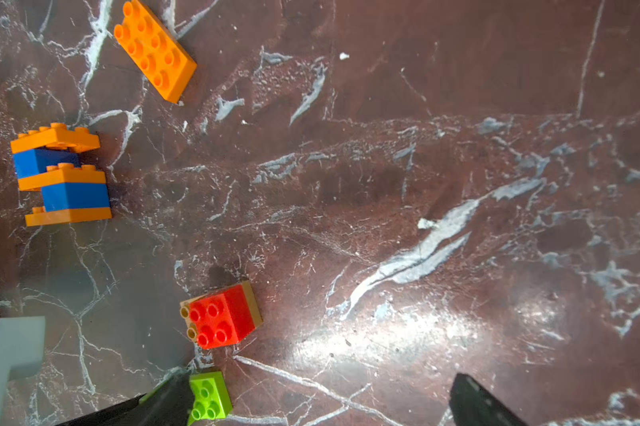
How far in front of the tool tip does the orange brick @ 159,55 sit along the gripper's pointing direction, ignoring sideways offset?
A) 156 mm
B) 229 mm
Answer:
A) 156 mm
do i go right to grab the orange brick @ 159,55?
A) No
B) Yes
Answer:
A) No
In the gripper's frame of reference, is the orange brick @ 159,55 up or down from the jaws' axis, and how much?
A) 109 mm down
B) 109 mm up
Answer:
B) 109 mm up
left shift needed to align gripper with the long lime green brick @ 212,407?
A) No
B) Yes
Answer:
B) Yes
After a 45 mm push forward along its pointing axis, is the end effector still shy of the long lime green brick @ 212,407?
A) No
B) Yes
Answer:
B) Yes
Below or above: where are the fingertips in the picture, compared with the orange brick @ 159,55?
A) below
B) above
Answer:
A) below
